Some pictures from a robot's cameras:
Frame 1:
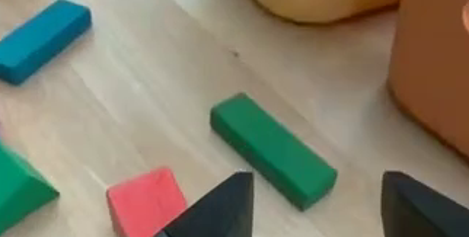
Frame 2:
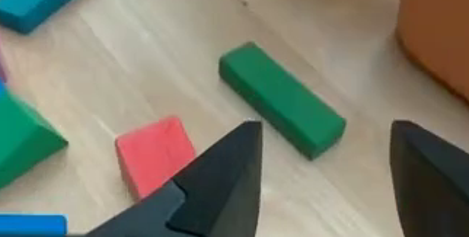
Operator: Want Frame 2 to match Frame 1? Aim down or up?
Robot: Up.
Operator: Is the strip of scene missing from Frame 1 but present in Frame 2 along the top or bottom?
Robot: Bottom.
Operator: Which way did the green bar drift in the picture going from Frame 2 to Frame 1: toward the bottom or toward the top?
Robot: Toward the bottom.
